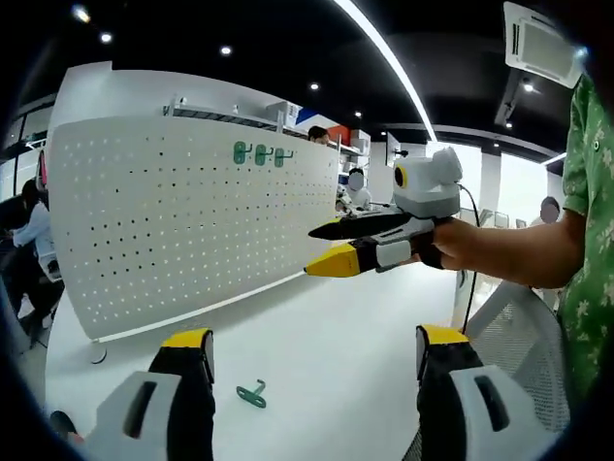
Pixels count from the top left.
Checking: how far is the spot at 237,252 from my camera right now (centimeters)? About 41.2 centimeters.
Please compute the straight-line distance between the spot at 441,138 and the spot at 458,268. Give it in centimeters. Just about 599.9 centimeters.
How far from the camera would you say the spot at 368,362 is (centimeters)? 27.4 centimeters from the camera.
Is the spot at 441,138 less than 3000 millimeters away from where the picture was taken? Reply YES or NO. NO
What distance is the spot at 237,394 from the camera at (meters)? Roughly 0.198 meters.
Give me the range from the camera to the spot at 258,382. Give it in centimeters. Its depth is about 22.6 centimeters.
